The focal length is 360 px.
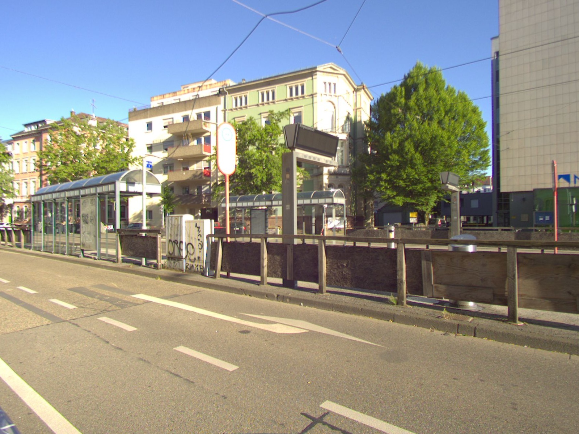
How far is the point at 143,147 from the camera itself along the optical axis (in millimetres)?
45292

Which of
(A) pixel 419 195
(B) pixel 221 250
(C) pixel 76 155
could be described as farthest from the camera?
(C) pixel 76 155

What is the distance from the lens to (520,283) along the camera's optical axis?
15.5 ft

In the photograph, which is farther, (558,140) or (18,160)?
(18,160)

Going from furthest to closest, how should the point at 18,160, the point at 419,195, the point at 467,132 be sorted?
the point at 18,160
the point at 419,195
the point at 467,132

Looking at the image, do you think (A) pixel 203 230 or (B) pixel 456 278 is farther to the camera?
(A) pixel 203 230

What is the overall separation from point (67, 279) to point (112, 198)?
5.54 m

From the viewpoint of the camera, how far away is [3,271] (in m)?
10.4

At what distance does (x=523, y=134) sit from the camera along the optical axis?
3422cm

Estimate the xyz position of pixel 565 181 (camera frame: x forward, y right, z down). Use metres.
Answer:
(32.38, 23.38, -2.97)

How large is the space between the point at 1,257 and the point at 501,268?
17811 millimetres

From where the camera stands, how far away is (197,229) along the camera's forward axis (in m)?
8.77

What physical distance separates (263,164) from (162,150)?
19.6 m

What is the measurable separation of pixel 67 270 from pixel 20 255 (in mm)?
6957

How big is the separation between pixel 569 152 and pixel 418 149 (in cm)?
1196

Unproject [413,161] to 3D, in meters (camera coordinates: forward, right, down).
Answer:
(32.77, 10.87, -4.77)

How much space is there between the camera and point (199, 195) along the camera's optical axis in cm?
4211

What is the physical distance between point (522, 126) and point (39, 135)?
210ft

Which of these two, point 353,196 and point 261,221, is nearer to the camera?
point 261,221

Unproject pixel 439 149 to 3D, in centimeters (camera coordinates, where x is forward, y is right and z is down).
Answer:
(2973, 1188, -525)

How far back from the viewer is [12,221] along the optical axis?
5749cm

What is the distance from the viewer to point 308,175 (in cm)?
3153

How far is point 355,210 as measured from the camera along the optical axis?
134 ft
